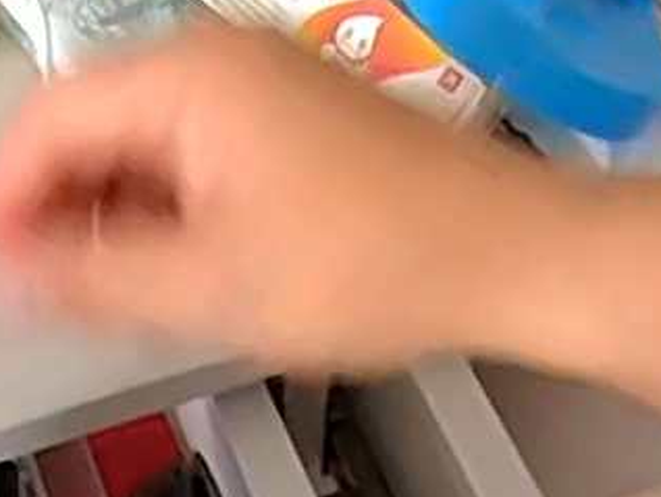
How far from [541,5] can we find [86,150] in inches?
6.61

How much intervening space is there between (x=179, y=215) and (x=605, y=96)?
166mm

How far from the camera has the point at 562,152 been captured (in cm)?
40.3

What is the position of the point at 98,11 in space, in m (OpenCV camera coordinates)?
(-0.075, -0.077, 0.430)

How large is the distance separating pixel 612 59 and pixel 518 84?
30mm

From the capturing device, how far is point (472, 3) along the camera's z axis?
0.389 m

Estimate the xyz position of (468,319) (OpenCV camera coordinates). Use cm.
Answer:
(2.6, 1.3, 25.6)

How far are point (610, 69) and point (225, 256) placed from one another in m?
0.179

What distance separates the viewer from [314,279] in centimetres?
25.0

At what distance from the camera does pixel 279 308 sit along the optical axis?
0.828ft

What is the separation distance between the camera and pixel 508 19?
38.7 centimetres

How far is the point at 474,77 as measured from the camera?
0.388 m

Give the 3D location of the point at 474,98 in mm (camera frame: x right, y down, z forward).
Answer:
(41, -43, 389)

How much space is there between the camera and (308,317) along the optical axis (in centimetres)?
25.3

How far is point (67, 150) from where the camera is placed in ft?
0.890

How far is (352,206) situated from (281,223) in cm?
1.4

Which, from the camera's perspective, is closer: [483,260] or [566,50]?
[483,260]

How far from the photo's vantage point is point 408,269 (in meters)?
0.250
